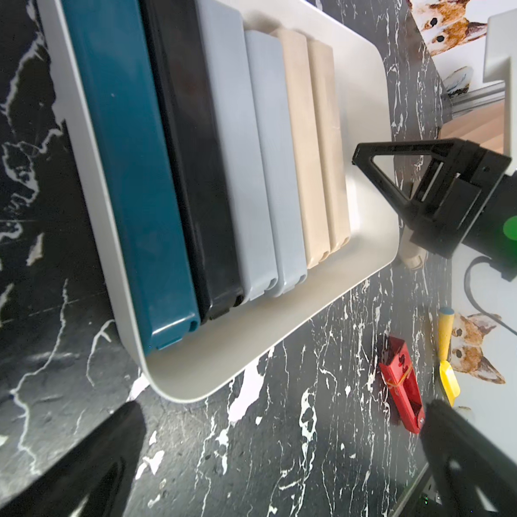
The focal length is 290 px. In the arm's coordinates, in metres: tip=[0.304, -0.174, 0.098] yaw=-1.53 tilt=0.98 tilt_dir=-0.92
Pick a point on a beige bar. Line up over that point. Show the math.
Beige bar: at (295, 49)
Spot straight below the gripper: (204, 380)
Gap right in the picture ~ 0.060 m
Gap up in the picture ~ 0.166 m
Picture right, in the arm's axes = (cos(yaw), sin(yaw)) = (cos(-1.53), sin(-1.53)) = (0.041, -0.999)
Picture up, in the arm's axes = (-sin(yaw), cos(yaw)) = (0.999, 0.041)
Move = gap right * picture right + gap up * picture up = 0.060 * (0.041, -0.999) + 0.166 * (0.999, 0.041) = (0.168, -0.053) m
Target = tip + move = (0.304, -0.174) + (0.168, -0.053) = (0.472, -0.227) m
Length of the move = sqrt(0.168**2 + (-0.053)**2) = 0.176 m
Already lined up (within 0.02 m)? 0.176 >= 0.02, so no
